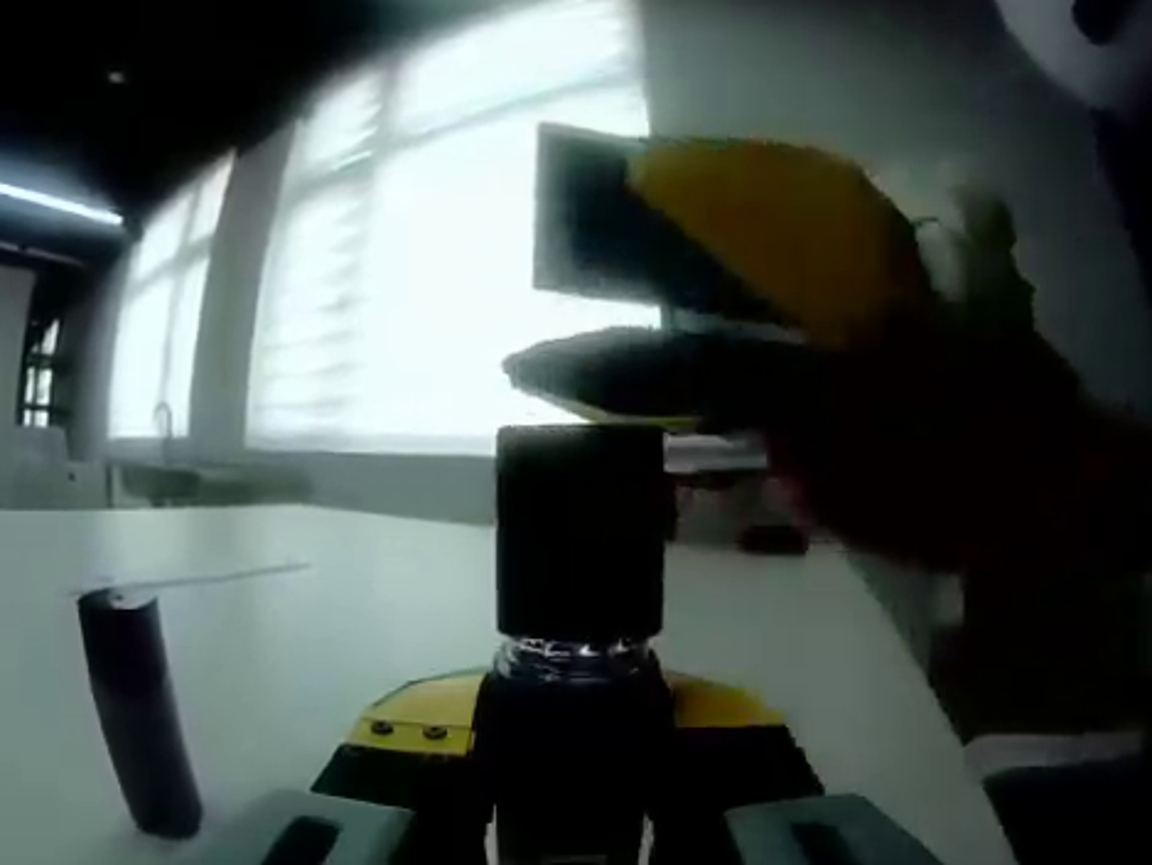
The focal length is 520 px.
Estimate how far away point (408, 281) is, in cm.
156.9
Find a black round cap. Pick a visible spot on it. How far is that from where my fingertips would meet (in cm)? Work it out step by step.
Where the fingertips would meet: at (539, 660), depth ≈ 12.4 cm
Black round cap: at (583, 490), depth ≈ 9.3 cm
Ahead = object depth − fingertip depth = 9.3 − 12.4 = -3.1 cm
Right of the fingertips ≈ 0.8 cm
Down from the fingertips ≈ -4.5 cm
Total distance = √(ahead² + right² + down²) = √((-3.1)² + 0.8² + (-4.5)²) = 5.5 cm
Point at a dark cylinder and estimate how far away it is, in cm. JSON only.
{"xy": [124, 642], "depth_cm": 10.4}
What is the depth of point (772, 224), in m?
0.07
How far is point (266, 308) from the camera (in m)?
1.91
